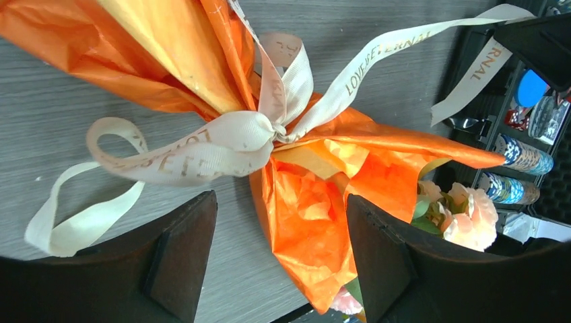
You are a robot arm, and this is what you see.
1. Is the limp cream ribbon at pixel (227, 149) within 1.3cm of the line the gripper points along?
No.
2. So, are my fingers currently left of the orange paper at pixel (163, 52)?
No.
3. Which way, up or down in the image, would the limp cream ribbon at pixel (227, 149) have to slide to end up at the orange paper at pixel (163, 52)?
Up.
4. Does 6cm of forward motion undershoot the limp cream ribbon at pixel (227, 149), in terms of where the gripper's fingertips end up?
No.
